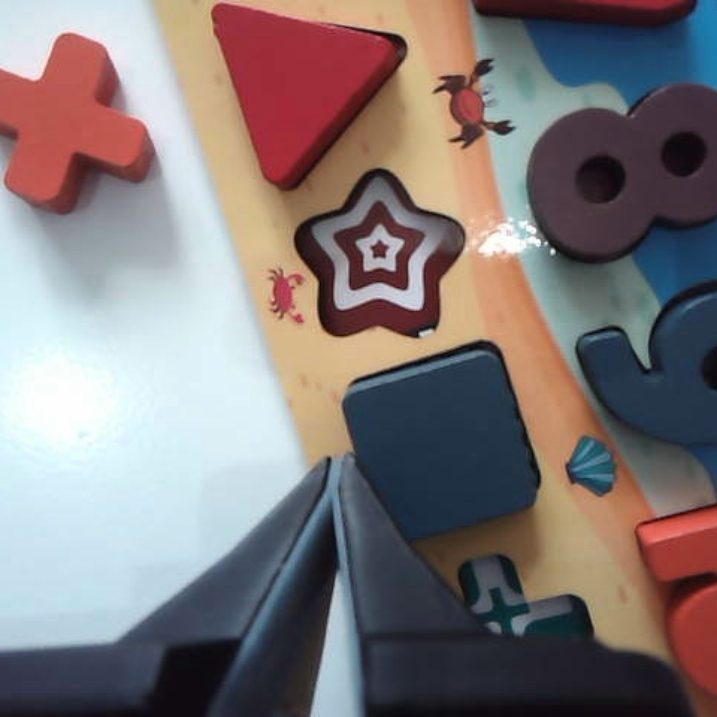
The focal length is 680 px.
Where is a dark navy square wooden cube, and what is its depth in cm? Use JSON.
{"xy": [436, 429], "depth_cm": 12.8}
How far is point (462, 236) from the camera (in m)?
0.14
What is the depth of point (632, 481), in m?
0.14
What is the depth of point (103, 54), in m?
0.14
